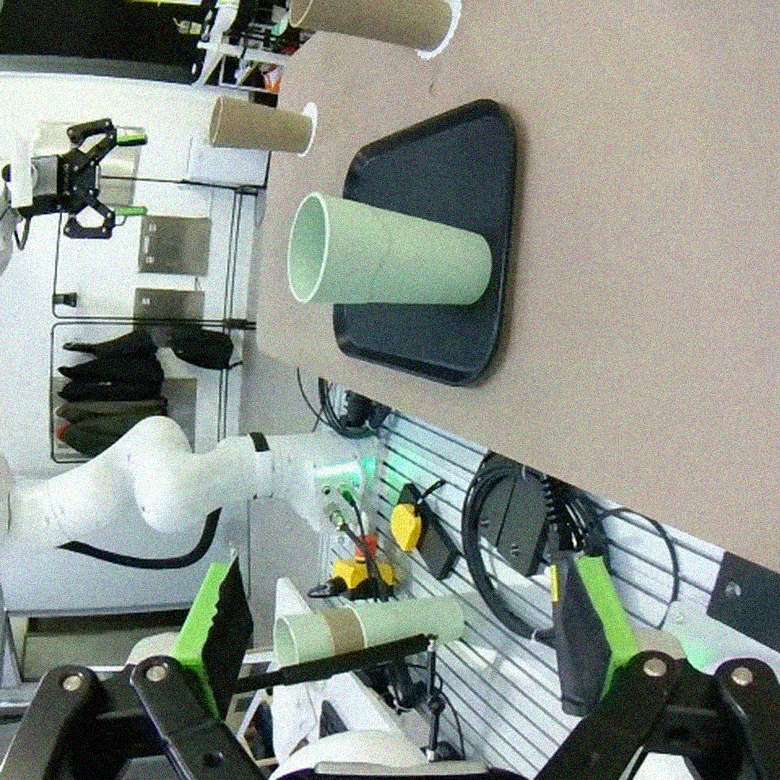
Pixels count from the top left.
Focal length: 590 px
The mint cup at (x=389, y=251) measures 3.0 inches across.
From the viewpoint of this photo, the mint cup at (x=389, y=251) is 17.3 inches away.
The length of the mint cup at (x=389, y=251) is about 6.9 inches.
